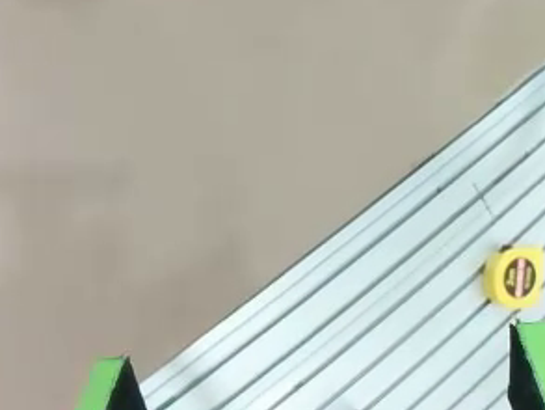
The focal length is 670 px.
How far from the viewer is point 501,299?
0.607 metres

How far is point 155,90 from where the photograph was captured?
397 mm

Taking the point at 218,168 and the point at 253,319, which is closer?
the point at 218,168

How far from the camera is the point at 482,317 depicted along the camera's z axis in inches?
24.82

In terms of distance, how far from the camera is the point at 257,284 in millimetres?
419

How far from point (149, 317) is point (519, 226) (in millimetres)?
400

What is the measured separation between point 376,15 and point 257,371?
1.018 ft

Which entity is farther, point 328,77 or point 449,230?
point 449,230

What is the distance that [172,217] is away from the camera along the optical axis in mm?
403

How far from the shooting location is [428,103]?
450 mm

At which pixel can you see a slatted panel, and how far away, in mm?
[462, 248], 621 mm

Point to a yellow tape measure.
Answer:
(516,276)

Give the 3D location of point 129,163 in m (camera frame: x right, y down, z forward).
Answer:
(-0.085, -0.024, 0.394)

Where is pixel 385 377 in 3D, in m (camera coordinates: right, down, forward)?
(0.102, 0.159, 0.602)

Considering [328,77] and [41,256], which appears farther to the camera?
[328,77]

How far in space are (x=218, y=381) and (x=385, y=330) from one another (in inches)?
6.21

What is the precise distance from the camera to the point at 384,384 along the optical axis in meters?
0.602

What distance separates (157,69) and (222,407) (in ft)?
0.990

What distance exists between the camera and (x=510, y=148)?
632mm
